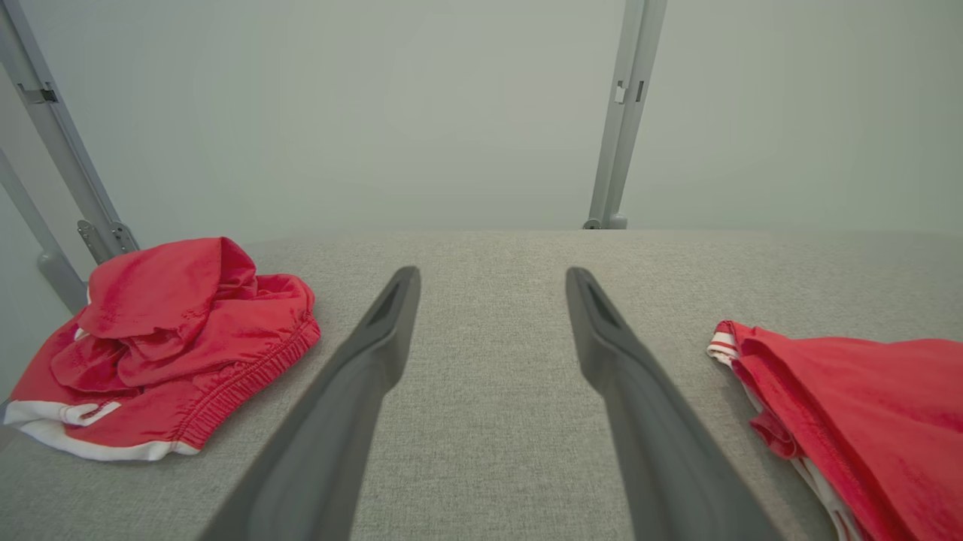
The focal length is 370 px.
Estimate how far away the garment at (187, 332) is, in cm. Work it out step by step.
True span ~ 16.3 cm
Edges: (99, 459), (243, 252)
Span in the image = sqrt((243 - 99)**2 + (459 - 252)**2) = 252 px
Distance = focal length * true span / span in the image = 370 * 16.3 / 252 = 23.9 cm
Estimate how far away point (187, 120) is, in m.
0.631
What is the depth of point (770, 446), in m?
0.207
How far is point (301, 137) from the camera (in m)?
0.655
